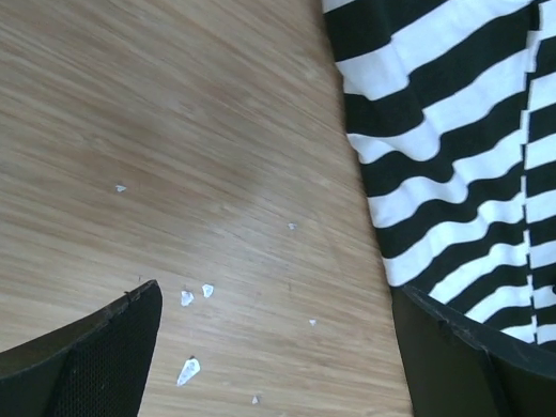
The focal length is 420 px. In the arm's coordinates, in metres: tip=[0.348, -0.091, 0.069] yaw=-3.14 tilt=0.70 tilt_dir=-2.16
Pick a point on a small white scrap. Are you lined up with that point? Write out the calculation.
Small white scrap: pixel (192, 367)
Where the gripper would land, going straight down: (229, 245)
Error right in the picture ≈ -0.021 m
Error up in the picture ≈ -0.064 m
Picture right, in the arm's axes = (cos(yaw), sin(yaw)) = (cos(-3.14), sin(-3.14)) = (-1.000, -0.002)
Picture up, in the arm's axes = (-sin(yaw), cos(yaw)) = (0.002, -1.000)
Move = error right · picture right + error up · picture up = -0.021 · (-1.000, -0.002) + (-0.064) · (0.002, -1.000) = (0.021, 0.064) m
New position = tip + move = (0.348, -0.091) + (0.021, 0.064) = (0.369, -0.027) m
Distance to move = √(0.021² + 0.064²) = 0.067 m
Lined up (within 0.02 m)? 0.067 ≥ 0.02, so no
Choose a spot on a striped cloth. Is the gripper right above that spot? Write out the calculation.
Striped cloth: pixel (461, 72)
Where the gripper would land, going straight down: (229, 245)
Error right in the picture ≈ 0.109 m
Error up in the picture ≈ 0.079 m
Picture right, in the arm's axes = (cos(yaw), sin(yaw)) = (cos(-3.14), sin(-3.14)) = (-1.000, -0.002)
Picture up, in the arm's axes = (-sin(yaw), cos(yaw)) = (0.002, -1.000)
Move = error right · picture right + error up · picture up = 0.109 · (-1.000, -0.002) + 0.079 · (0.002, -1.000) = (-0.109, -0.079) m
New position = tip + move = (0.348, -0.091) + (-0.109, -0.079) = (0.239, -0.170) m
Distance to move = √((-0.109)² + (-0.079)²) = 0.135 m
Lined up (within 0.02 m)? 0.135 ≥ 0.02, so no
